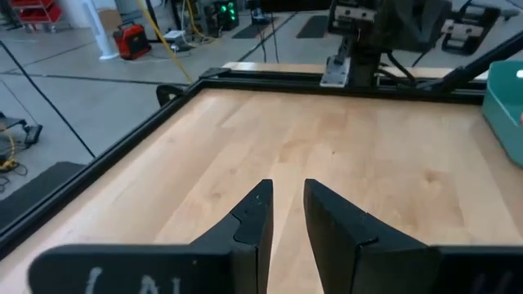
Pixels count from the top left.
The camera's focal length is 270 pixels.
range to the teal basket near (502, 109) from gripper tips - 41.7 cm
